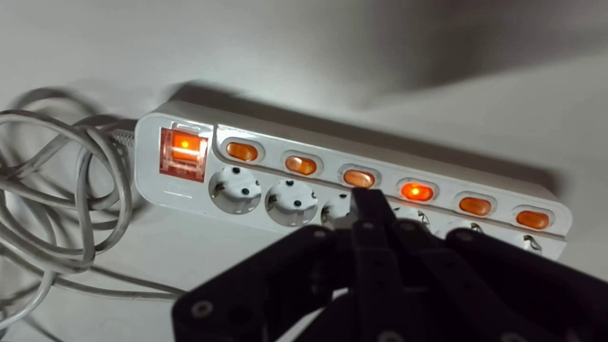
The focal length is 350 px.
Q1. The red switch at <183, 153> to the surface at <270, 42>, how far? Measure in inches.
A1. I get 3.9 in.

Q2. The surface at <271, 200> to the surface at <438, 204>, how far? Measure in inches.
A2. I get 4.8 in.

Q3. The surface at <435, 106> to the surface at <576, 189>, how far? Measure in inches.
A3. I get 5.2 in.

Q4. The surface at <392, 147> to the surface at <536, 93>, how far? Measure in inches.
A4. I get 4.1 in.

